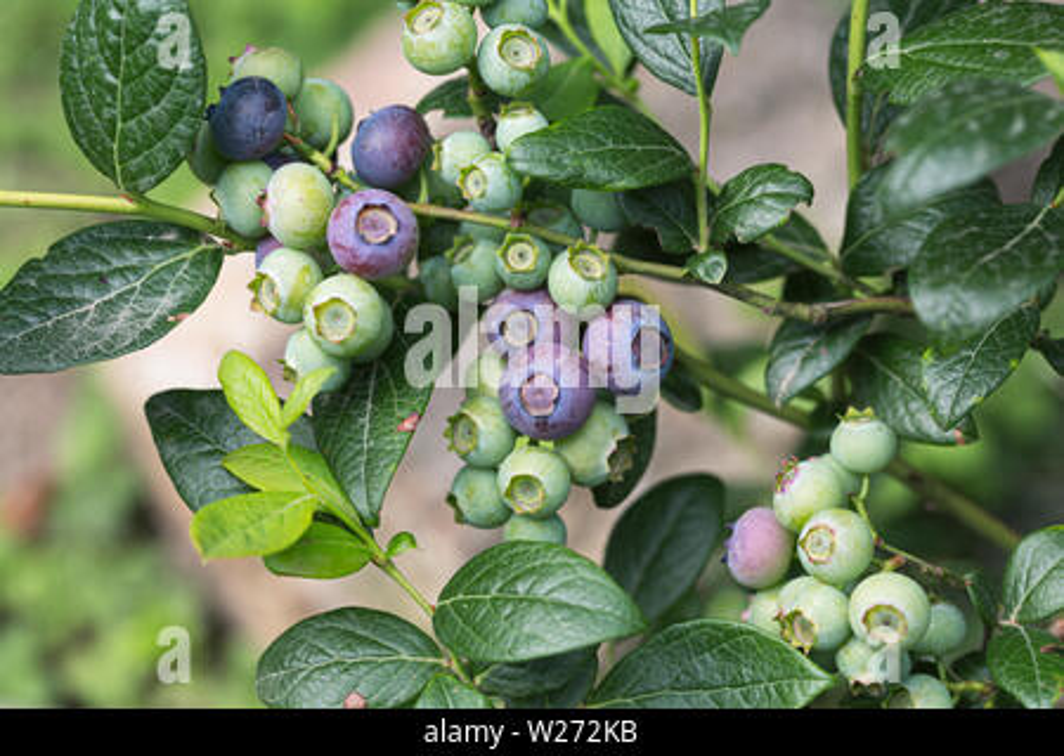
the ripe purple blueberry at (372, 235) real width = 1.4 cm
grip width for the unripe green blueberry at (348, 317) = 1.5 cm
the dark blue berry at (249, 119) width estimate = 1.4 cm
